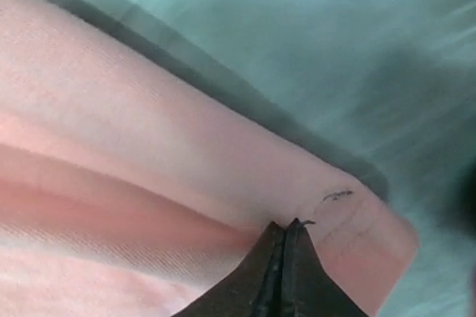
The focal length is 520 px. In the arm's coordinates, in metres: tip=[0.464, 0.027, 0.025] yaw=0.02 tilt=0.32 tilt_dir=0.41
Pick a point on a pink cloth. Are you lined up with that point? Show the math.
Pink cloth: pixel (57, 183)
Where the gripper would land: (278, 213)
Offset right in the image: about -0.054 m
Offset up in the image: about 0.028 m
Image right, in the arm's axes = (cos(yaw), sin(yaw)) = (cos(0.02), sin(0.02)) = (1.000, 0.020)
Image up, in the arm's axes = (-sin(yaw), cos(yaw)) = (-0.020, 1.000)
Move = offset right * image right + offset up * image up = -0.054 * (1.000, 0.020) + 0.028 * (-0.020, 1.000) = (-0.055, 0.027) m
Goal = tip + move = (0.464, 0.027) + (-0.055, 0.027) = (0.409, 0.054) m
Distance to move = sqrt((-0.055)^2 + 0.027^2) = 0.061 m
Lined up (within 0.02 m)? 0.061 >= 0.02, so no
